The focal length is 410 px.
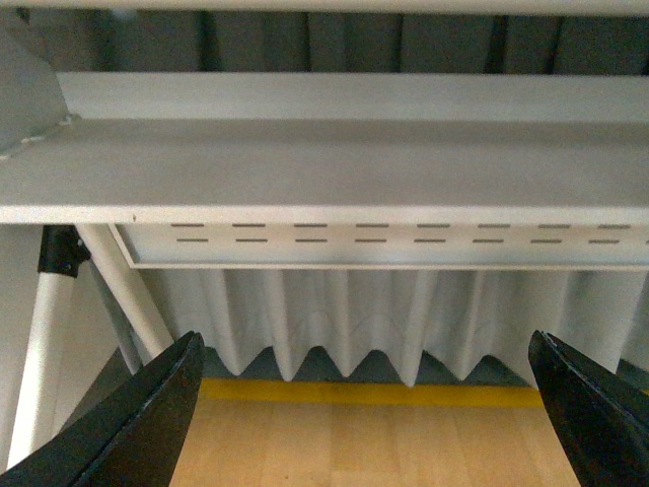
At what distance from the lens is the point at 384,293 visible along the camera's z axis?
0.746 meters

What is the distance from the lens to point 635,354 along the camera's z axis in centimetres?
67.3

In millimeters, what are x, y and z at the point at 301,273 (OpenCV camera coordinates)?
(-42, 45, 758)

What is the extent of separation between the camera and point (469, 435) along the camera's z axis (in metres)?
0.717

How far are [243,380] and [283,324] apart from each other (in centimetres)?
15.1

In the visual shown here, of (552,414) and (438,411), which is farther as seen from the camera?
(438,411)

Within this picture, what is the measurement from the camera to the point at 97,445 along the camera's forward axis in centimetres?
6.4

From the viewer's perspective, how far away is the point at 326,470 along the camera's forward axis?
2.253 feet

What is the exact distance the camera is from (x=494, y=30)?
529mm

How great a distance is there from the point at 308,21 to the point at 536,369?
0.519 meters

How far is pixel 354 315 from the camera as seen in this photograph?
76.5 centimetres

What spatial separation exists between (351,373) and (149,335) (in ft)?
1.240

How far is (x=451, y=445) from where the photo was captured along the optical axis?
0.708 m

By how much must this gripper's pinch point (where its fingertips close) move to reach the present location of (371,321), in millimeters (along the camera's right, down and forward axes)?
(82, 116, 674)

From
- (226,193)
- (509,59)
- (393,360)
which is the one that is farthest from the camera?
(393,360)

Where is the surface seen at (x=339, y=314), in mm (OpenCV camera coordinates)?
(27, 114, 719)

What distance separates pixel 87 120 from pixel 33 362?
0.329m

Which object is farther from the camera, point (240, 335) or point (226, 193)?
point (240, 335)

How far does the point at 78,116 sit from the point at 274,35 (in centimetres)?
29.0

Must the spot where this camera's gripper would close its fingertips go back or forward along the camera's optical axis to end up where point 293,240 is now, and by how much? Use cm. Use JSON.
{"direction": "forward", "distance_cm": 47.3}

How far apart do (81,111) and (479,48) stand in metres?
0.537

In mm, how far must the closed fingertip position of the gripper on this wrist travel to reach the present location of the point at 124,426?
55

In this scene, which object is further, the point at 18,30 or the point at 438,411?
the point at 438,411

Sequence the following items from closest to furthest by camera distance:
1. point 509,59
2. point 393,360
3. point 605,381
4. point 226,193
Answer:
point 605,381, point 226,193, point 509,59, point 393,360

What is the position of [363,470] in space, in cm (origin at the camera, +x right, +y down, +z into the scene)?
(6.7, 37.7, 68.6)

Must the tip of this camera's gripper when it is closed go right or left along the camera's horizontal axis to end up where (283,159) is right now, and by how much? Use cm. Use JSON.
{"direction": "left", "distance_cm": 5.8}

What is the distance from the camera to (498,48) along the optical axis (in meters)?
0.539
